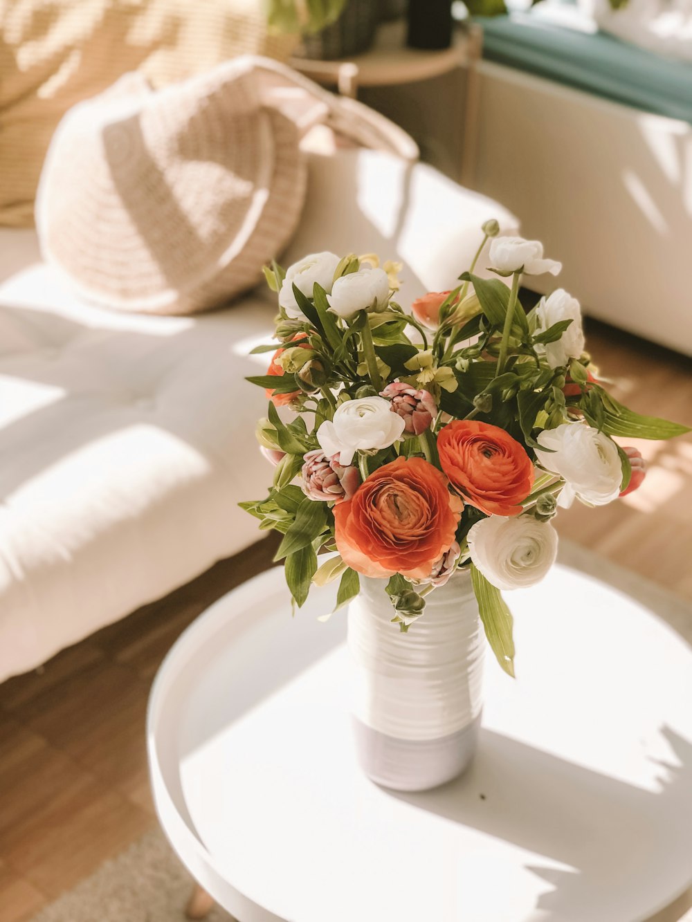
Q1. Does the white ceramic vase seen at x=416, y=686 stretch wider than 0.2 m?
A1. no

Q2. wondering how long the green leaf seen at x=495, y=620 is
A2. 0.10 m

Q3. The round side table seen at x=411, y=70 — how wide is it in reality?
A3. 0.35 m

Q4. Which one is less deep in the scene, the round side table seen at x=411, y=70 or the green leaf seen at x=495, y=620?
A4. the green leaf

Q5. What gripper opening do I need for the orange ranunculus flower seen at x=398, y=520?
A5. 0.10 m

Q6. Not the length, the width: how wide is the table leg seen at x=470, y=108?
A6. 0.03 m

